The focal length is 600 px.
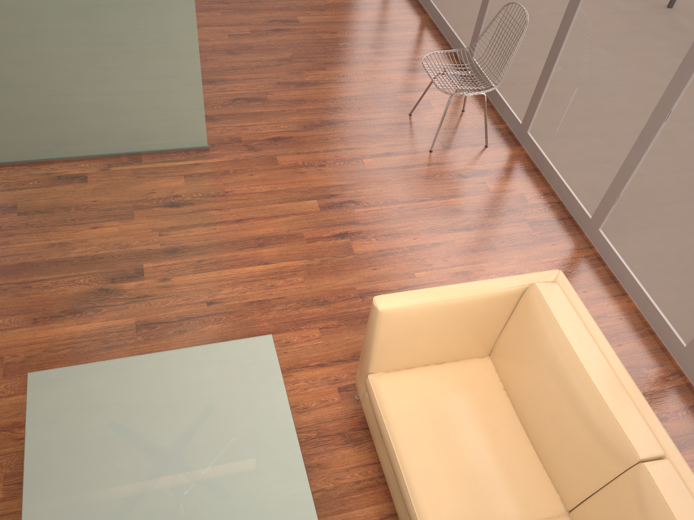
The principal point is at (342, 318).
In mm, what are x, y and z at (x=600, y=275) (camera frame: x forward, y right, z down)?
(3698, 1592, -265)

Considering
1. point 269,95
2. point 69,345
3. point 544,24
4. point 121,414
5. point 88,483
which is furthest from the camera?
point 269,95

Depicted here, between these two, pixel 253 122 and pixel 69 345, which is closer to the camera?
pixel 69 345

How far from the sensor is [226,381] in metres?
2.32

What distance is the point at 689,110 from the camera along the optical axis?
3001 mm

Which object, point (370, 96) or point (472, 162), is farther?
point (370, 96)

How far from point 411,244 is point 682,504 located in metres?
2.17

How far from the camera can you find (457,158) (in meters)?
4.28

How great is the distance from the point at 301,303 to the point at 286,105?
189cm

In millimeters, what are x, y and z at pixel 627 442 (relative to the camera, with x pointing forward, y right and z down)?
(2032, 966, 423)

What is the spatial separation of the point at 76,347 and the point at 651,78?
3.32 m

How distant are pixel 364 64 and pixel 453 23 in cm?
93

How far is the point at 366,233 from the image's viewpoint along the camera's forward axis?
3.71 metres

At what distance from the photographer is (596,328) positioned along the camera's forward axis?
7.77 feet

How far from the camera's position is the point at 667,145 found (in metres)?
3.17

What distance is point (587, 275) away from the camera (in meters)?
3.69

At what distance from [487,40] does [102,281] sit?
3453mm

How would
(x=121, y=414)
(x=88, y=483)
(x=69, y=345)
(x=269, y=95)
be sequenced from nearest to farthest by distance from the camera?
(x=88, y=483) < (x=121, y=414) < (x=69, y=345) < (x=269, y=95)

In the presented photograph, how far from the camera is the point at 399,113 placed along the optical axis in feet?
14.9

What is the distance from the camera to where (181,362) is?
2.35 meters

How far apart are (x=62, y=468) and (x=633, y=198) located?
323 centimetres

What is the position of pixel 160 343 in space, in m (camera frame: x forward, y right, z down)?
(3.06, -0.93, 0.13)
